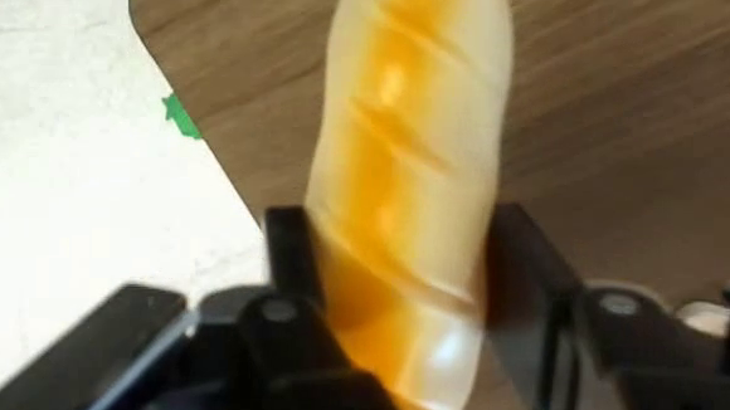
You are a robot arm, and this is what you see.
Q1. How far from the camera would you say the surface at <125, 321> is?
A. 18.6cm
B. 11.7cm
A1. B

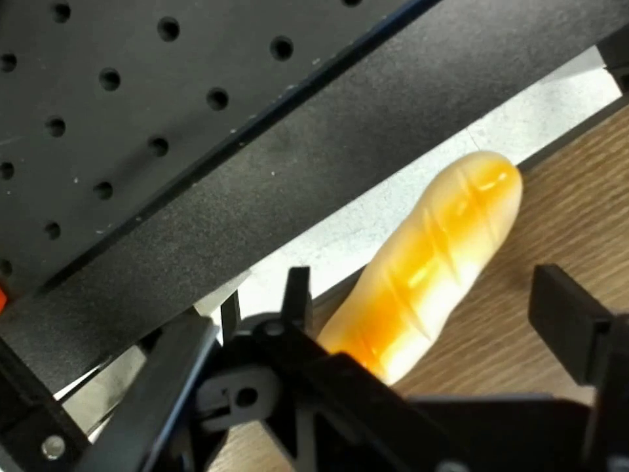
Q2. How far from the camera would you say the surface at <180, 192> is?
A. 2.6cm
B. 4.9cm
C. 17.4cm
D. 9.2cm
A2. C

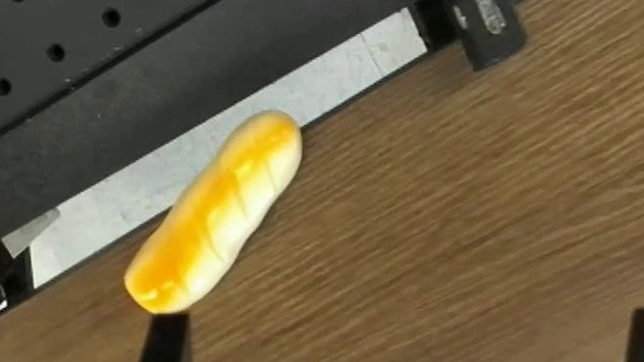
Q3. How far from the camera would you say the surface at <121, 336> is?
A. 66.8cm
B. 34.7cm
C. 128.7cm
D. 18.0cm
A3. B

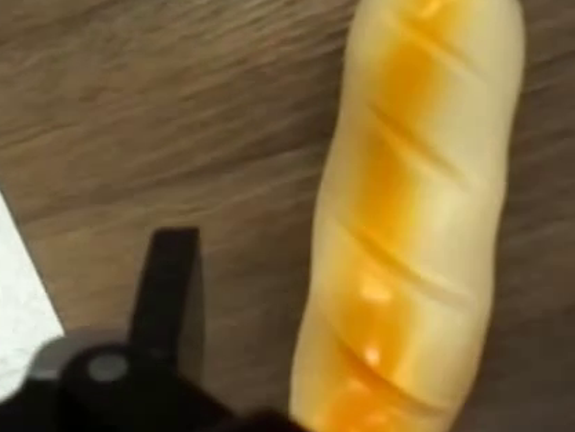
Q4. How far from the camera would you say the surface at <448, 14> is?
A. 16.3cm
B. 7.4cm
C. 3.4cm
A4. A

